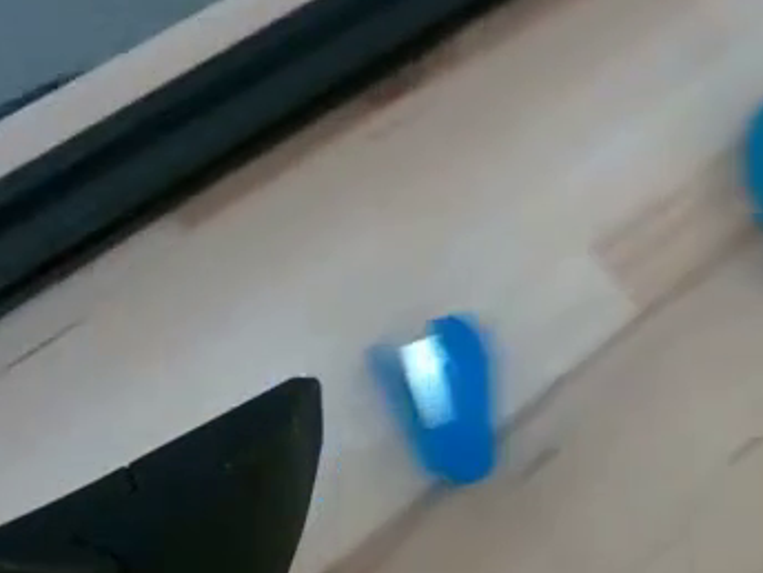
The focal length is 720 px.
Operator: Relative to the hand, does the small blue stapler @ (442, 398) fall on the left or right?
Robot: Left.
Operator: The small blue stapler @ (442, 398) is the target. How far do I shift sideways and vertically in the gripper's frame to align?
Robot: Left 0.8 inches / down 1.0 inches.
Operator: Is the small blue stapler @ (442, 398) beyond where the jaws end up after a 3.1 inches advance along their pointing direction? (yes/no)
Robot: No.
